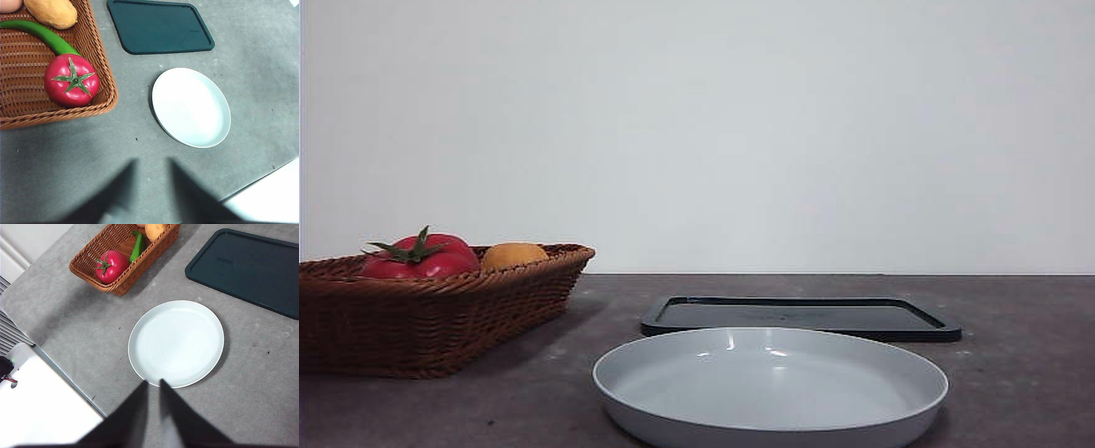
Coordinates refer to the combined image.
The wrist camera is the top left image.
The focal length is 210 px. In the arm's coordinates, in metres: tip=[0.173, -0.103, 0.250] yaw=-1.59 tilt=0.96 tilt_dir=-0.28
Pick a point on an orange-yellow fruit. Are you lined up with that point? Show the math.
Orange-yellow fruit: pixel (50, 11)
Where the gripper would land if it went straight down: (100, 212)
Gap right in the picture ≈ -0.130 m
Gap up in the picture ≈ 0.298 m
Picture right, in the arm's axes = (cos(yaw), sin(yaw)) = (cos(-1.59), sin(-1.59)) = (-0.019, -1.000)
Picture up, in the arm's axes = (-sin(yaw), cos(yaw)) = (1.000, -0.019)
Move = gap right × picture right + gap up × picture up = -0.130 × (-0.019, -1.000) + 0.298 × (1.000, -0.019) = (0.300, 0.124) m
Goal = tip + move = (0.173, -0.103) + (0.300, 0.124) = (0.473, 0.021) m
Length of the move = √(0.300² + 0.124²) = 0.325 m
Lined up (within 0.02 m)? 0.325 ≥ 0.02, so no
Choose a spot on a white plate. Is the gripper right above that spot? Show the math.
White plate: pixel (191, 106)
Where the gripper would land if it went straight down: (100, 212)
Gap right in the picture ≈ 0.168 m
Gap up in the picture ≈ 0.212 m
Picture right, in the arm's axes = (cos(yaw), sin(yaw)) = (cos(-1.59), sin(-1.59)) = (-0.019, -1.000)
Picture up, in the arm's axes = (-sin(yaw), cos(yaw)) = (1.000, -0.019)
Move = gap right × picture right + gap up × picture up = 0.168 × (-0.019, -1.000) + 0.212 × (1.000, -0.019) = (0.209, -0.172) m
Goal = tip + move = (0.173, -0.103) + (0.209, -0.172) = (0.382, -0.275) m
Length of the move = √(0.209² + (-0.172)²) = 0.271 m
Lined up (within 0.02 m)? 0.271 ≥ 0.02, so no
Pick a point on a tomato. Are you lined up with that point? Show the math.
Tomato: pixel (71, 80)
Where the gripper would land if it went straight down: (100, 212)
Gap right in the picture ≈ -0.071 m
Gap up in the picture ≈ 0.157 m
Picture right, in the arm's axes = (cos(yaw), sin(yaw)) = (cos(-1.59), sin(-1.59)) = (-0.019, -1.000)
Picture up, in the arm's axes = (-sin(yaw), cos(yaw)) = (1.000, -0.019)
Move = gap right × picture right + gap up × picture up = -0.071 × (-0.019, -1.000) + 0.157 × (1.000, -0.019) = (0.158, 0.068) m
Goal = tip + move = (0.173, -0.103) + (0.158, 0.068) = (0.331, -0.035) m
Length of the move = √(0.158² + 0.068²) = 0.172 m
Lined up (within 0.02 m)? 0.172 ≥ 0.02, so no
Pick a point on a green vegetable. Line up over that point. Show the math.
Green vegetable: pixel (44, 35)
Where the gripper would land if it went straight down: (100, 212)
Gap right in the picture ≈ -0.132 m
Gap up in the picture ≈ 0.262 m
Picture right, in the arm's axes = (cos(yaw), sin(yaw)) = (cos(-1.59), sin(-1.59)) = (-0.019, -1.000)
Picture up, in the arm's axes = (-sin(yaw), cos(yaw)) = (1.000, -0.019)
Move = gap right × picture right + gap up × picture up = -0.132 × (-0.019, -1.000) + 0.262 × (1.000, -0.019) = (0.265, 0.127) m
Goal = tip + move = (0.173, -0.103) + (0.265, 0.127) = (0.438, 0.024) m
Length of the move = √(0.265² + 0.127²) = 0.294 m
Already lined up (within 0.02 m)? 0.294 ≥ 0.02, so no
